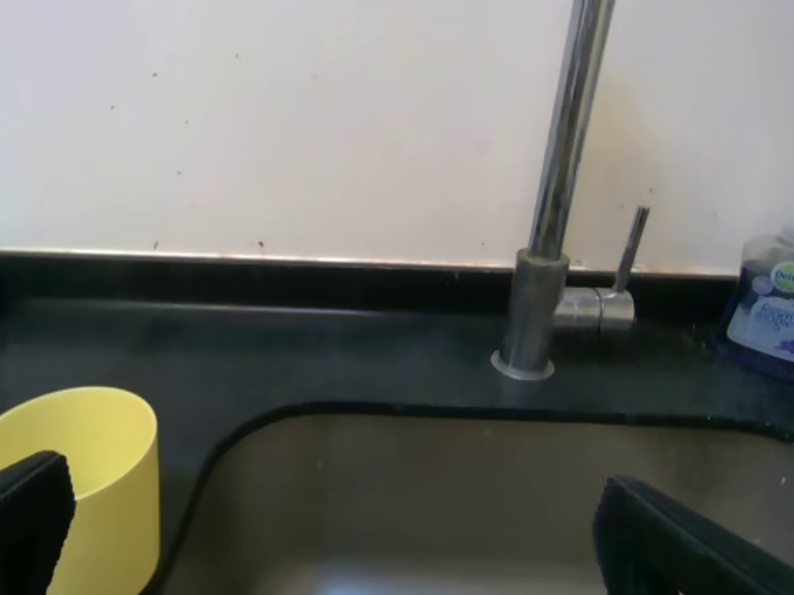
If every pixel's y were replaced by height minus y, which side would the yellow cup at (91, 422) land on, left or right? left
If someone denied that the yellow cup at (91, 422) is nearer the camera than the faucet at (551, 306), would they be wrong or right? wrong
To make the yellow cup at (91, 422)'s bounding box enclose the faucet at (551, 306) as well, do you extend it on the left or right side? right
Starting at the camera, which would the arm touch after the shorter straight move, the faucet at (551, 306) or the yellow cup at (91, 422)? the yellow cup
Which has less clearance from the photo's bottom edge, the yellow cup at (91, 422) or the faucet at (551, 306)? the yellow cup
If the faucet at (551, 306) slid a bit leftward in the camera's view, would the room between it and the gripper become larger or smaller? smaller
